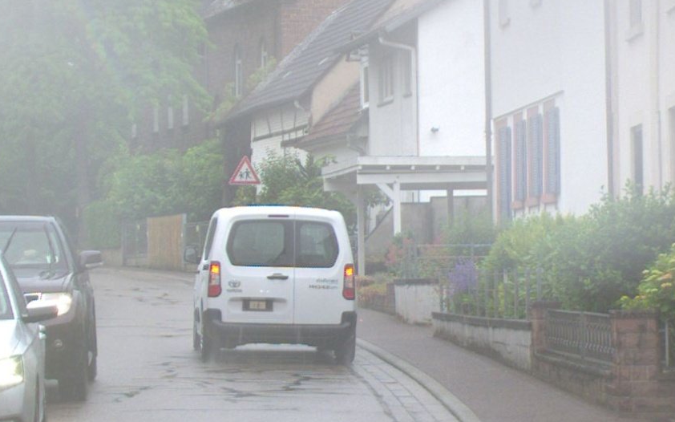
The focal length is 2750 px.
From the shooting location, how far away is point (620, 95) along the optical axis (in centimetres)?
4412

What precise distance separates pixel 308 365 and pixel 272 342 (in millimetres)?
479

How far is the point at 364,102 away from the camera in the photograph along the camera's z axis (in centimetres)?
7490

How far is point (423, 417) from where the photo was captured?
22448 millimetres

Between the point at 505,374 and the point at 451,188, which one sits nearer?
the point at 505,374

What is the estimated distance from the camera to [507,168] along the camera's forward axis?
52751mm

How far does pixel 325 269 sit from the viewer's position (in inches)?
1210

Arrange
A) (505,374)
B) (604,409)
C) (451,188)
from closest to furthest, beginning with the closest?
(604,409) → (505,374) → (451,188)

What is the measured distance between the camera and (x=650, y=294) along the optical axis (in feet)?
84.9

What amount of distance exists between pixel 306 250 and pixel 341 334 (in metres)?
1.02

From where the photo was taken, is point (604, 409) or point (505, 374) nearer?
point (604, 409)

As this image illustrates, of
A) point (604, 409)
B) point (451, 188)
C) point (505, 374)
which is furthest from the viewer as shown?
point (451, 188)

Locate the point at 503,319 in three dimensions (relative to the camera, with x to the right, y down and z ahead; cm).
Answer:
(190, 123, 3131)

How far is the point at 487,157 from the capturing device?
172ft

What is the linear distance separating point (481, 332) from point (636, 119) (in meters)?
4.53

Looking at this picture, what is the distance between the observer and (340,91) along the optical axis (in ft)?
251

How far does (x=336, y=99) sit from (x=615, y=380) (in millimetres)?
53932

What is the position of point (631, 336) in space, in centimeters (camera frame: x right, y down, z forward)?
(243, 103, 2268)

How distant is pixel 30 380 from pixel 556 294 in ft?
42.2

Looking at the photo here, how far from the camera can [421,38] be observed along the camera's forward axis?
63088mm

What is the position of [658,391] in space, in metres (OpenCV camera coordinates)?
(2.49, 1.39, 21.28)

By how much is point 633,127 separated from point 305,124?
42945 mm
